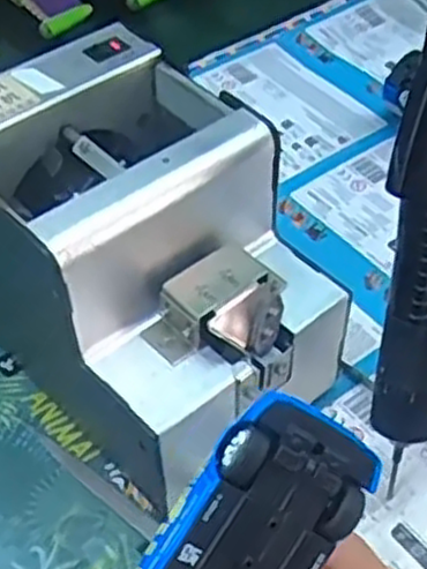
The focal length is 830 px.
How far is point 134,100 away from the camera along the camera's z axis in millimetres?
443

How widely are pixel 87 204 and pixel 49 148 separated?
0.234 feet

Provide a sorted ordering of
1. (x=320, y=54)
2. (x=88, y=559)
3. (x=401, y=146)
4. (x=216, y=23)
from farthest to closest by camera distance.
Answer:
1. (x=216, y=23)
2. (x=320, y=54)
3. (x=88, y=559)
4. (x=401, y=146)

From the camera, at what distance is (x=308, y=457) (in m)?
0.274

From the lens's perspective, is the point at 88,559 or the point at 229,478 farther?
the point at 88,559

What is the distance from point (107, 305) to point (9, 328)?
108 mm

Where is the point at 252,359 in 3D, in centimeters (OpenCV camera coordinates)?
(1.8, 3.5, 38.2)

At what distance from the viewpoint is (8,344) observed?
47.9cm

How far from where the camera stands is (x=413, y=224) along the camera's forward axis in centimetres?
34.4

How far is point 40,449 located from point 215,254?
14.6 centimetres

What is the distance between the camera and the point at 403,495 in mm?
416

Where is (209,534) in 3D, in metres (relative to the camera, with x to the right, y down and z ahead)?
(-0.001, 0.083, 0.269)

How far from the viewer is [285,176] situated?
0.593 metres

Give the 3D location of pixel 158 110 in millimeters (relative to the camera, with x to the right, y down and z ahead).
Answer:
(-28, -90, 444)

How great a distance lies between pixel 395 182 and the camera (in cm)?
34.0

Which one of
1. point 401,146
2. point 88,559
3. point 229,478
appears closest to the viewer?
point 229,478

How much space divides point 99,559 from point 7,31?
46.6cm

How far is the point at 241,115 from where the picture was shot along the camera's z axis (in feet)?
1.295

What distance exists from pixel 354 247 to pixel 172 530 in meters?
0.307

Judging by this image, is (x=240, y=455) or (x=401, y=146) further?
(x=401, y=146)

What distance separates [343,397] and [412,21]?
0.418 metres

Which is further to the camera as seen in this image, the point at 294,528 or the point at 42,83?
the point at 42,83

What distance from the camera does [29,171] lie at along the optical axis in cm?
43.1
